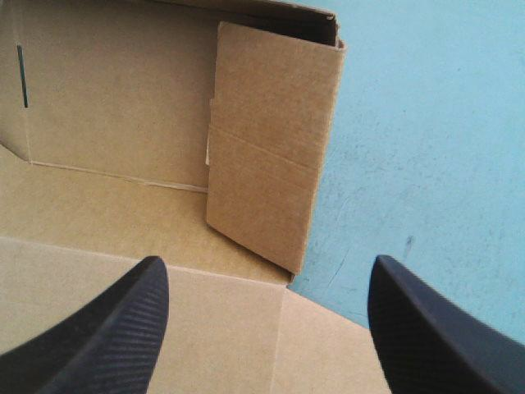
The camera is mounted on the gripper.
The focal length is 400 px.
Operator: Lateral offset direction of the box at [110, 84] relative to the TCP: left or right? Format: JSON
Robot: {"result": "left"}
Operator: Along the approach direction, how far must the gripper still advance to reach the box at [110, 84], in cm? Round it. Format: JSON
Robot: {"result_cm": 28}
